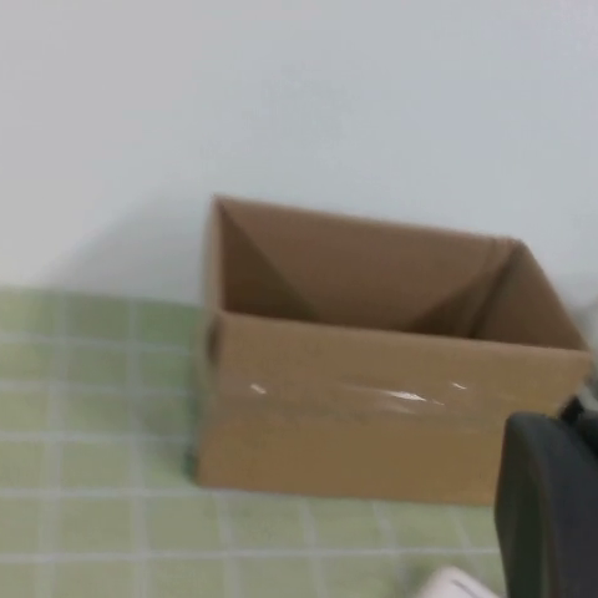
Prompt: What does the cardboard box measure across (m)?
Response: 0.203 metres.

